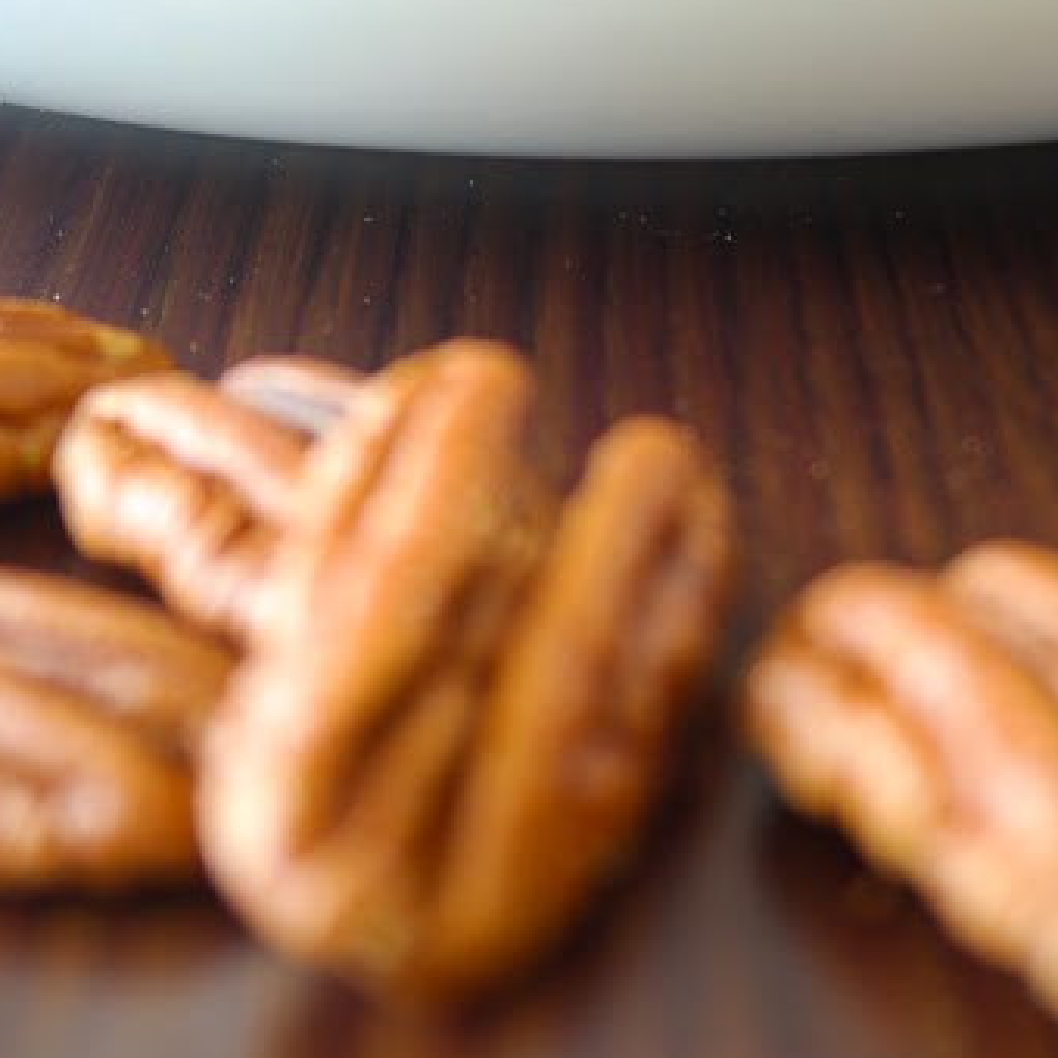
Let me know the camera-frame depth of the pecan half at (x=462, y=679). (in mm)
about 190mm
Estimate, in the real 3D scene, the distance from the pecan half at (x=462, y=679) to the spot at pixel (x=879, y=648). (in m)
about 0.020m
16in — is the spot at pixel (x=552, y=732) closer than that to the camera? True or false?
true
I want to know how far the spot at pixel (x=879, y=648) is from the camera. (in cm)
about 19.2cm
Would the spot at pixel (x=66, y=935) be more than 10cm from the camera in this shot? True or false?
true
